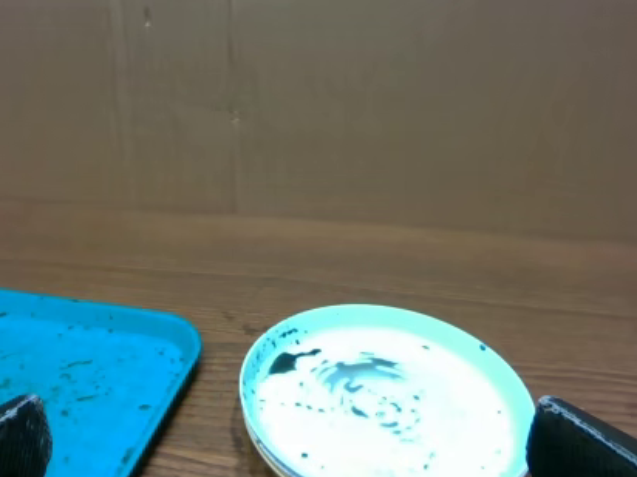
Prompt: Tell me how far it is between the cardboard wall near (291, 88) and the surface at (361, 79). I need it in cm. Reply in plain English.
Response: Roughly 7.8 centimetres.

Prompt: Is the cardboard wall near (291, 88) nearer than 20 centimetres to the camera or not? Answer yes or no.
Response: no

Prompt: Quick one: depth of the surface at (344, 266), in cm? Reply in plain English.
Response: The depth is 52.3 centimetres.

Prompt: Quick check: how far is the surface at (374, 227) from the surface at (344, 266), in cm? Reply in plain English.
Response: Looks like 10.9 centimetres.

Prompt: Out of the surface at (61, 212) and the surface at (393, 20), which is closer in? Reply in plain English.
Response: The surface at (393, 20), by the look of it.

